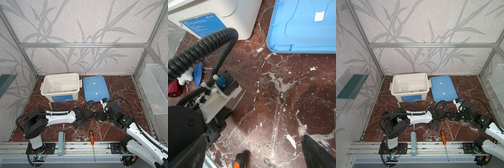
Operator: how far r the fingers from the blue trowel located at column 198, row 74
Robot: Around 38 cm
